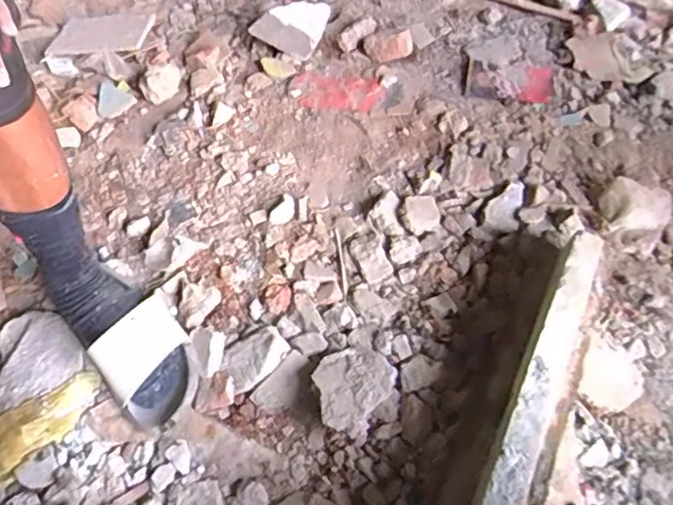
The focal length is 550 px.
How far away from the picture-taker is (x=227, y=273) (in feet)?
2.53

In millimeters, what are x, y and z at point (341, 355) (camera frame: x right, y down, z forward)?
(5, 125, 669)

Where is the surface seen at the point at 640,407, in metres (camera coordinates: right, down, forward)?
(0.356, 0.181, 0.656)

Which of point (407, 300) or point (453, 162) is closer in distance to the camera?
point (407, 300)

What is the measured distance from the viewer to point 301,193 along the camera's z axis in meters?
0.86

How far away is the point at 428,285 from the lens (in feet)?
2.49

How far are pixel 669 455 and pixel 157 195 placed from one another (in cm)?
77.2

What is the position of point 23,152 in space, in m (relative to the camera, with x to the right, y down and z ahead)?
(-0.301, -0.096, 0.517)

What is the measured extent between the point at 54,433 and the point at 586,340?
645mm

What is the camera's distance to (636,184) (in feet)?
2.62

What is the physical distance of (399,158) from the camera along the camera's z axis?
896mm

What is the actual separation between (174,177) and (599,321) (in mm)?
665

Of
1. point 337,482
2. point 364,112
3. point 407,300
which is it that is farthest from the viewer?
point 364,112

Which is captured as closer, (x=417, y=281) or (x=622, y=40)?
(x=417, y=281)

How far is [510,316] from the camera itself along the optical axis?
2.268 ft

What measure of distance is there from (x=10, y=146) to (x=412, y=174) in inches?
21.98

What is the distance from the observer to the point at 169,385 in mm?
651

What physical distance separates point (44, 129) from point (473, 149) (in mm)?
628

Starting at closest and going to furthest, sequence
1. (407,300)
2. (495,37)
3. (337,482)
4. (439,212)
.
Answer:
(337,482)
(407,300)
(439,212)
(495,37)

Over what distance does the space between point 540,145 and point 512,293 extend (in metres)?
0.32

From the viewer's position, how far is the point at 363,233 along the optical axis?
799mm

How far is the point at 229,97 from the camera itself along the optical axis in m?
0.98

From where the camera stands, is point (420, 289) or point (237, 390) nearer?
point (237, 390)
